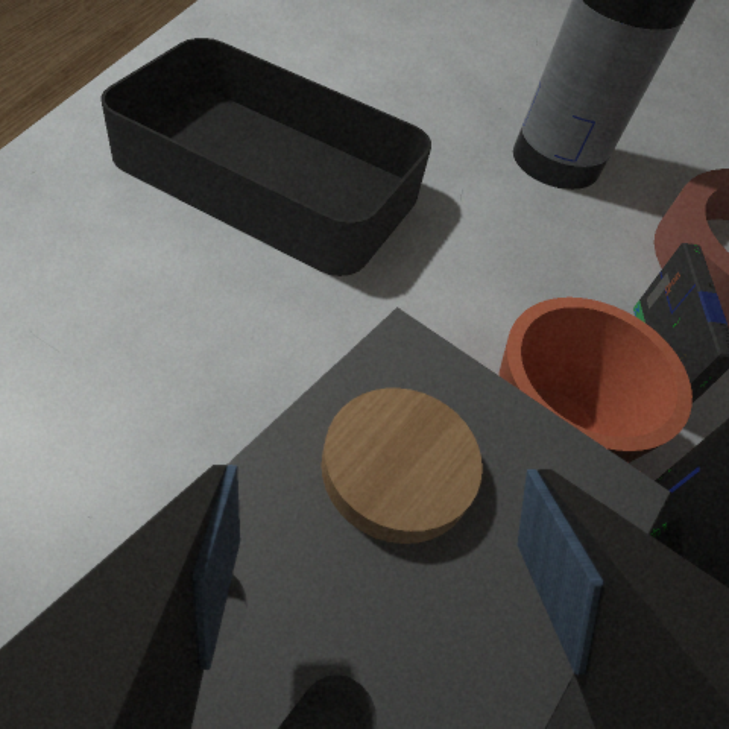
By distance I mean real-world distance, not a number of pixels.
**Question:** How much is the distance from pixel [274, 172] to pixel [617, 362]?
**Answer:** roughly 189 millimeters

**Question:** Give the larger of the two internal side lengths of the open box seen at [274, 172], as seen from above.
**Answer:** roughly 141 millimeters

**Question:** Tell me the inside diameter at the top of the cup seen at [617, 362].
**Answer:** roughly 54 millimeters

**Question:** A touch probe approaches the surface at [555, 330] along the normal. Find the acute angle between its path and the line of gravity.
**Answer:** roughly 81°

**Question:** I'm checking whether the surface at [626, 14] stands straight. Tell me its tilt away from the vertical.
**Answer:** roughly 0°

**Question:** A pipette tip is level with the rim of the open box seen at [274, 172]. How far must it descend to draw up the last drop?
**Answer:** roughly 30 millimeters

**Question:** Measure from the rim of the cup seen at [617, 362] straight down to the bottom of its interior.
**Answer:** roughly 43 millimeters

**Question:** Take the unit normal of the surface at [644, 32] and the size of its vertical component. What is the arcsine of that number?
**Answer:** roughly 1°

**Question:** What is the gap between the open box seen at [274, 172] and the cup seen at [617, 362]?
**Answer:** roughly 79 millimeters

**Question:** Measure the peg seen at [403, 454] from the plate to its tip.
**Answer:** roughly 8 millimeters

